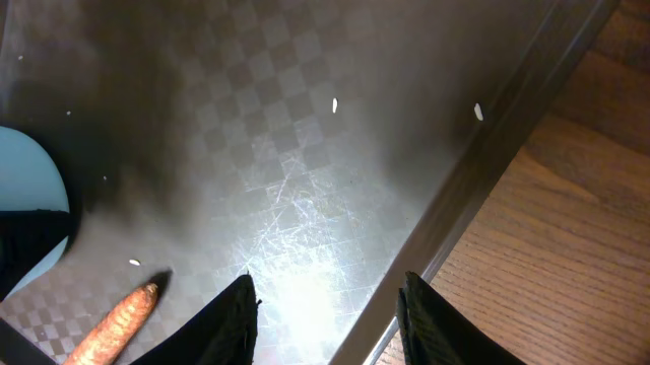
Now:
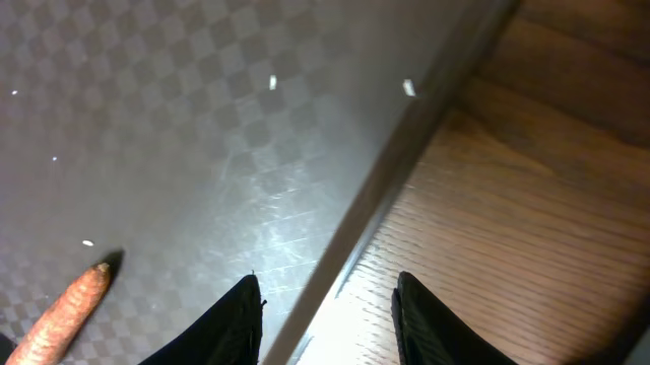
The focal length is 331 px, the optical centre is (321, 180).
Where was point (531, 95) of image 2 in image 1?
[578, 121]
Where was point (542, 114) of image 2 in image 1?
[588, 139]
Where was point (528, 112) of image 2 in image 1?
[574, 137]
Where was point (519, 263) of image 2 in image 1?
[556, 288]
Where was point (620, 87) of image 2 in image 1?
out of view
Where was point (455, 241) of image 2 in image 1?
[491, 263]
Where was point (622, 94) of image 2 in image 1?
out of view
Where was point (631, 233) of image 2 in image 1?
out of view
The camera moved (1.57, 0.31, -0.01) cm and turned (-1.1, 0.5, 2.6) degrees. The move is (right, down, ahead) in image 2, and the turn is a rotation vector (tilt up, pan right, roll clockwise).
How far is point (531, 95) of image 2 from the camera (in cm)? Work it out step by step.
In image 1: (578, 121)
Lens distortion: small
Corrected for the turn = (578, 121) rotated by (1.1, -0.5, -2.6) degrees = (571, 103)
Disparity in x = 571 − 531 = 40 px
Pixels from centre = 571 − 321 = 250 px
Depth = (focal length × move right − pixels from centre × move ahead) ÷ disparity = (331 × 1.57 − 250 × (-0.01)) ÷ 40 = (519.67 − (-2.5)) ÷ 40 = 522.17 ÷ 40 = 13.1 cm
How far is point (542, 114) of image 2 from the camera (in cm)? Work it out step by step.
In image 1: (588, 139)
Lens distortion: small
Corrected for the turn = (588, 139) rotated by (1.1, -0.5, -2.6) degrees = (582, 121)
Disparity in x = 582 − 542 = 40 px
Pixels from centre = 582 − 321 = 261 px
Depth = (focal length × move right − pixels from centre × move ahead) ÷ disparity = (331 × 1.57 − 261 × (-0.01)) ÷ 40 = (519.67 − (-2.61)) ÷ 40 = 522.28 ÷ 40 = 13.1 cm
